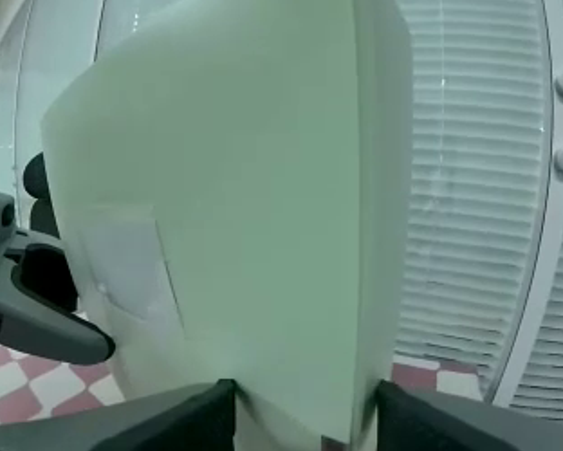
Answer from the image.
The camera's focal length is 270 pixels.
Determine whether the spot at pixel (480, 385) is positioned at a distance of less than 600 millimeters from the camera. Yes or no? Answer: Yes.
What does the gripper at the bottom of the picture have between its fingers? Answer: It is holding a large pale green, box-like object.
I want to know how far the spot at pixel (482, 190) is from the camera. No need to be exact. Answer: Around 349 millimeters.
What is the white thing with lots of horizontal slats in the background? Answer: Blinds or a slatted shutter
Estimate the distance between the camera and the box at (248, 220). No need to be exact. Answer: Around 83 millimeters.
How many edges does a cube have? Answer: A cube has twelve edges.
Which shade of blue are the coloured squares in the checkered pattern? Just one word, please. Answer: Pink
